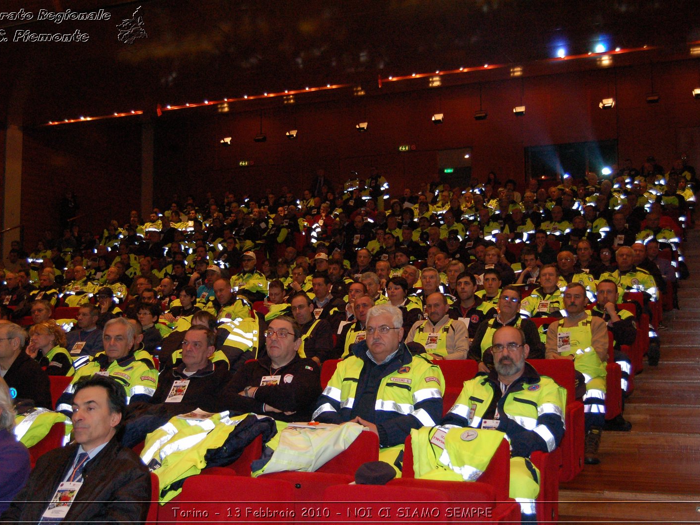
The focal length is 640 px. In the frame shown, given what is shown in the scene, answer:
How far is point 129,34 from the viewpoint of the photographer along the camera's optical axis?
8.87 meters

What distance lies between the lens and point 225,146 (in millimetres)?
16387

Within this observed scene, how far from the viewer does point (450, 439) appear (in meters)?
2.39

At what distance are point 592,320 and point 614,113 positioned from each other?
1033 centimetres

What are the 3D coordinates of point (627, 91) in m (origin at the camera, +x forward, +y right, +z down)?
(13.35, 5.70, -3.52)

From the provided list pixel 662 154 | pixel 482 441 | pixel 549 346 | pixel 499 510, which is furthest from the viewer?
pixel 662 154

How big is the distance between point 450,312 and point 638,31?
754 centimetres

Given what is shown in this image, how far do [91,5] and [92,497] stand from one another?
7.68m

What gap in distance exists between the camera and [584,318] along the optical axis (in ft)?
15.1

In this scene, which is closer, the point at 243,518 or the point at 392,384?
the point at 243,518

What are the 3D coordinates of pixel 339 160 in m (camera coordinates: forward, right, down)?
(15.59, -0.25, -2.47)

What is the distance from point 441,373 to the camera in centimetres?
318

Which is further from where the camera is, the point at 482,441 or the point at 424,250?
the point at 424,250

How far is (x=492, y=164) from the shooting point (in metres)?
14.4

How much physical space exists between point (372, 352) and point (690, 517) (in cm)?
162

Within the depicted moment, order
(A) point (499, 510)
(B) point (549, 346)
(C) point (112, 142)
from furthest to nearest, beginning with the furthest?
1. (C) point (112, 142)
2. (B) point (549, 346)
3. (A) point (499, 510)

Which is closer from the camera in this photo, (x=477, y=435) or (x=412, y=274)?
(x=477, y=435)

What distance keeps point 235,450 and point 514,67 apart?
11.4 meters

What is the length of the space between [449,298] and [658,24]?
6.92m

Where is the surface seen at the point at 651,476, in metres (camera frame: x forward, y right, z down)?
(3.49, 1.62, 1.15)

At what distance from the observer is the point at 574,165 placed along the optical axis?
45.1ft

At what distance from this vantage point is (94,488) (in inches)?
83.1

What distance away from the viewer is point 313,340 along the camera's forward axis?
195 inches
